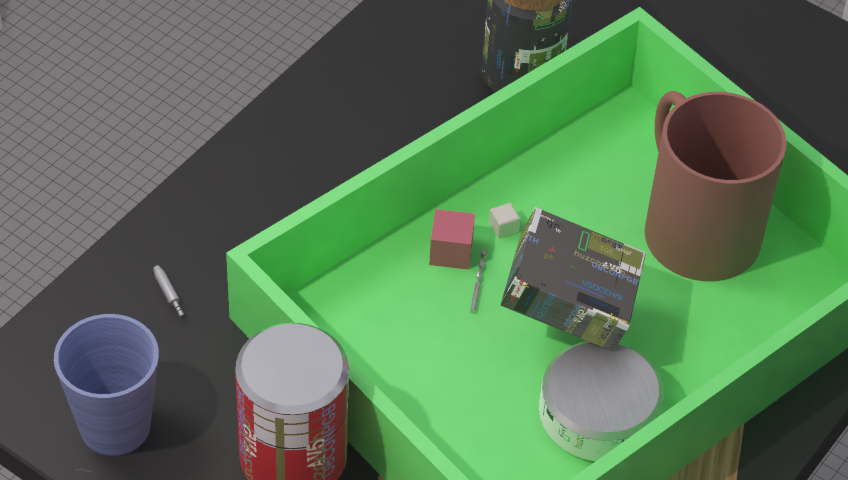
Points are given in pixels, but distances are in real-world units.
[INFO] the point at (786, 209) / the point at (371, 175) distance: 1 ft
[INFO] est. distance the can at (598, 398) to the plug at (167, 289): 1 ft
[INFO] depth reading for the plug at (167, 289): 5 ft
